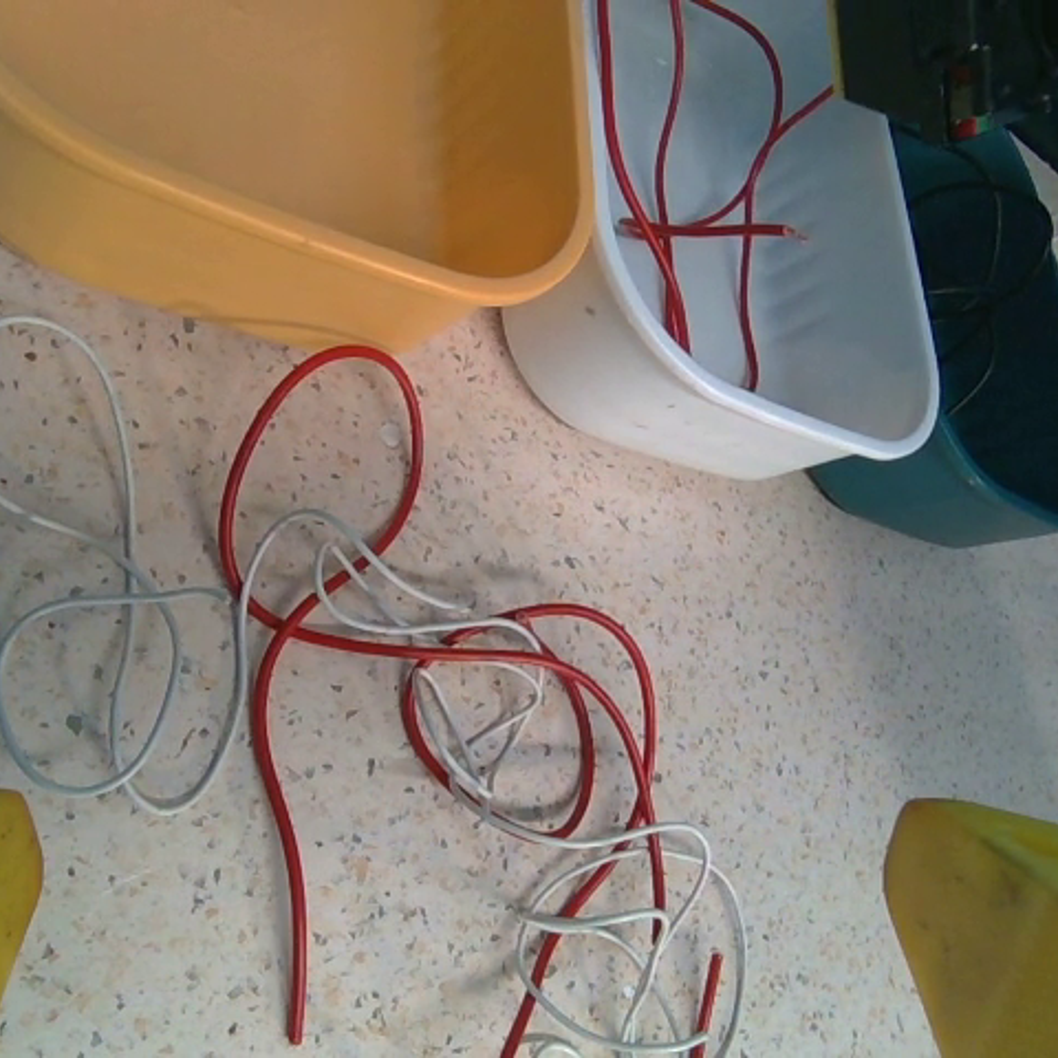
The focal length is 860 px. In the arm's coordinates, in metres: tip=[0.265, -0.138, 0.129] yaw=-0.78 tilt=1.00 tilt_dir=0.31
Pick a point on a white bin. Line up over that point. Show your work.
White bin: pixel (847, 358)
Spot straight below the gripper: (142, 846)
Offset right in the image ~ 0.231 m
Offset up in the image ~ 0.180 m
Image right, in the arm's axes = (cos(yaw), sin(yaw)) = (cos(-0.78), sin(-0.78)) = (0.711, -0.703)
Image up, in the arm's axes = (-sin(yaw), cos(yaw)) = (0.703, 0.711)
Move = offset right * image right + offset up * image up = 0.231 * (0.711, -0.703) + 0.180 * (0.703, 0.711) = (0.291, -0.034) m
Goal = tip + move = (0.265, -0.138) + (0.291, -0.034) = (0.556, -0.172) m
Distance to move = sqrt(0.291**2 + (-0.034)**2) = 0.293 m
Lined up before the move (within 0.02 m)? 0.293 >= 0.02, so no
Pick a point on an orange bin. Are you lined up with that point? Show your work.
Orange bin: pixel (311, 175)
Spot straight below the gripper: (142, 846)
Offset right in the image ~ 0.023 m
Offset up in the image ~ 0.190 m
Image right, in the arm's axes = (cos(yaw), sin(yaw)) = (cos(-0.78), sin(-0.78)) = (0.711, -0.703)
Image up, in the arm's axes = (-sin(yaw), cos(yaw)) = (0.703, 0.711)
Move = offset right * image right + offset up * image up = 0.023 * (0.711, -0.703) + 0.190 * (0.703, 0.711) = (0.150, 0.119) m
Goal = tip + move = (0.265, -0.138) + (0.150, 0.119) = (0.415, -0.019) m
Distance to move = sqrt(0.150**2 + 0.119**2) = 0.191 m
Lined up (within 0.02 m)? 0.191 >= 0.02, so no
